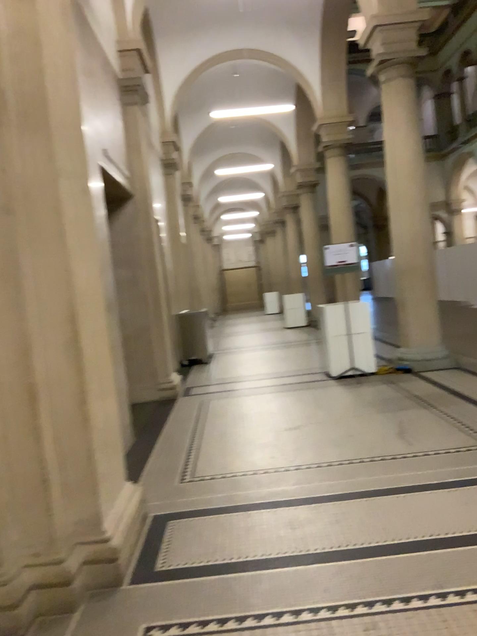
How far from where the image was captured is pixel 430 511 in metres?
3.01

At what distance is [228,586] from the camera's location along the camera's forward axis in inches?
97.9

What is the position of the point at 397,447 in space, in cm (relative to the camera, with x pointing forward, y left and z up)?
(414, -123, -102)

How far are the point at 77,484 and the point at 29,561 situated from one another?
404 mm

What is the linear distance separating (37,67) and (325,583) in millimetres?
2841

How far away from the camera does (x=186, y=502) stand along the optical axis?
3516mm

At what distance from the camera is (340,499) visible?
3312mm

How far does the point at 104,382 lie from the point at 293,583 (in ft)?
4.77

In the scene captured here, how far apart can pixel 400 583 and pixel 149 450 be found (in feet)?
9.31

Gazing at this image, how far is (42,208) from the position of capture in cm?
264

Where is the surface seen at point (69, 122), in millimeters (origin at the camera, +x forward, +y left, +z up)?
(2895, 923, 1056)

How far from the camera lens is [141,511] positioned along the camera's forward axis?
3.45 meters

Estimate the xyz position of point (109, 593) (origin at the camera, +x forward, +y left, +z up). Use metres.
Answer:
(2.56, 0.63, -1.33)

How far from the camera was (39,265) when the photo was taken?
2.60m

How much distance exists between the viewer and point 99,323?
3.05 meters

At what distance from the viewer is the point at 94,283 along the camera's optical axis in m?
2.96

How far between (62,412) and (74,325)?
434 mm

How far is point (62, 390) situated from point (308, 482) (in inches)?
73.0
